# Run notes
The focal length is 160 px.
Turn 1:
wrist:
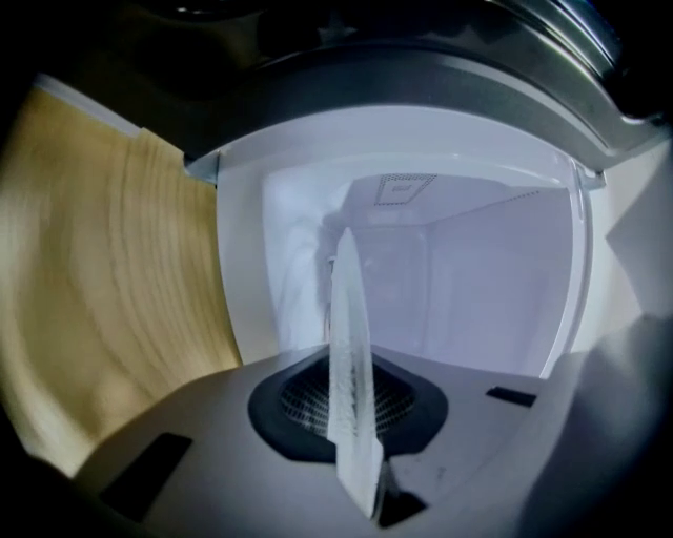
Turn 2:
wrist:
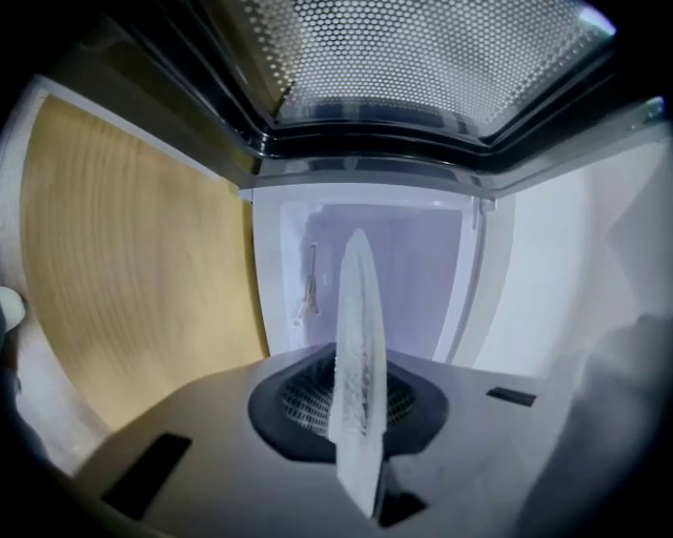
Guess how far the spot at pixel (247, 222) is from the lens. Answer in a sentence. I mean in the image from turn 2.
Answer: It's 156 mm away.
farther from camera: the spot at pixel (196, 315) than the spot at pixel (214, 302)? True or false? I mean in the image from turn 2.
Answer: False
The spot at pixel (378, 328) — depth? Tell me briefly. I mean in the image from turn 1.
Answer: Somewhere near 332 mm.
